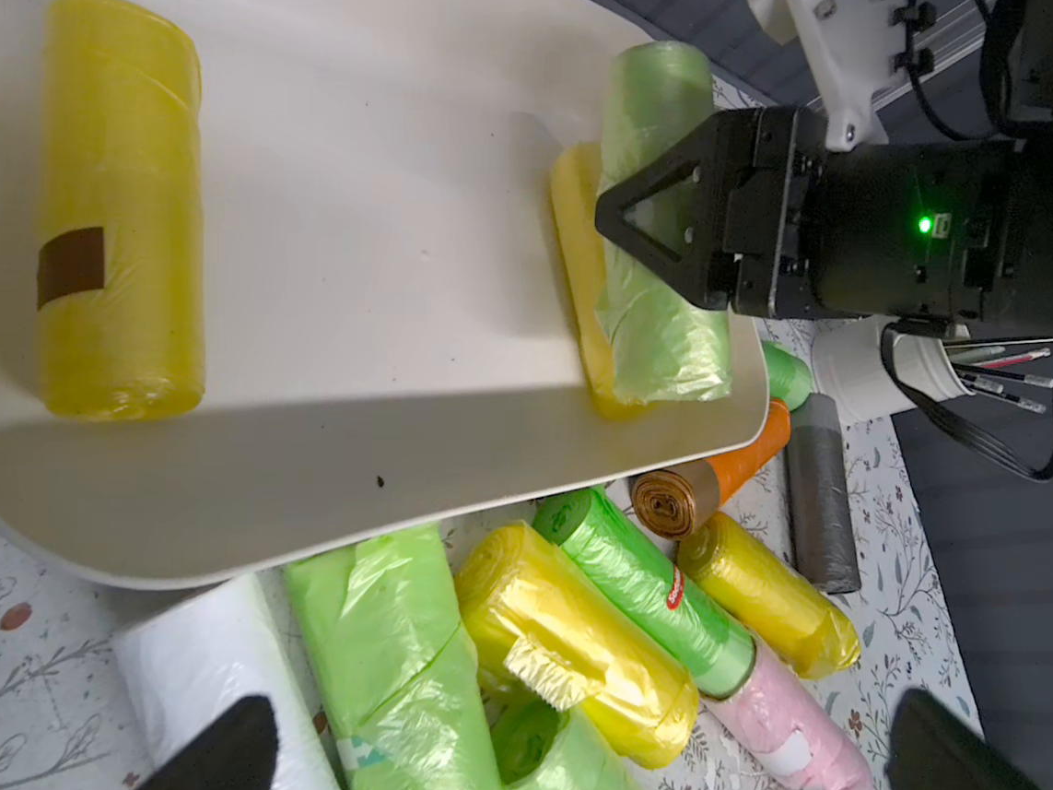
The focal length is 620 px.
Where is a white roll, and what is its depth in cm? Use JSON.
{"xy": [206, 655], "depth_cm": 18.0}
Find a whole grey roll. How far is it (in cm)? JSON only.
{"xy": [821, 524], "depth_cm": 47.0}
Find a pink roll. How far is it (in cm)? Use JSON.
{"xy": [772, 713], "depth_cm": 34.6}
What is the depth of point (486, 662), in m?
0.252
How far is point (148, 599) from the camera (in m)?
0.208
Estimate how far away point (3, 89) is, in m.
0.218
